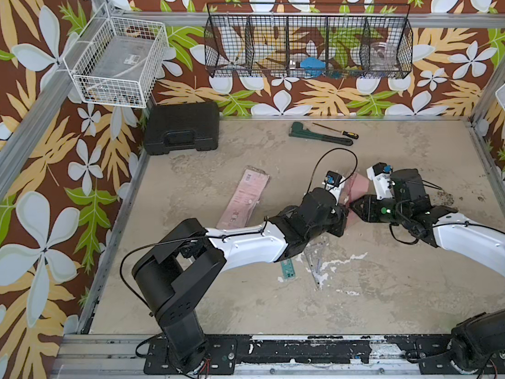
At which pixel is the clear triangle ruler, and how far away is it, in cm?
(314, 254), 91.0 cm
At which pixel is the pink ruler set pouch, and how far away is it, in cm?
(240, 208), 98.5 cm
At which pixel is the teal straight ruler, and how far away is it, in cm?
(288, 267), 88.9 cm
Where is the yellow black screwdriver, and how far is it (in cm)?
(354, 136), 116.1 cm
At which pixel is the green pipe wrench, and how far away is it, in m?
(298, 129), 1.179 m
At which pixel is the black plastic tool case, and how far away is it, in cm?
(189, 126), 118.8 cm
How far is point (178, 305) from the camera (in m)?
0.456
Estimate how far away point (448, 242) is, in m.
0.616
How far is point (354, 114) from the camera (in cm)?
127.0
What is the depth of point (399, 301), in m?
0.842
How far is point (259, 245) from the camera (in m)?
0.574
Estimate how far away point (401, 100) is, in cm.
121.7
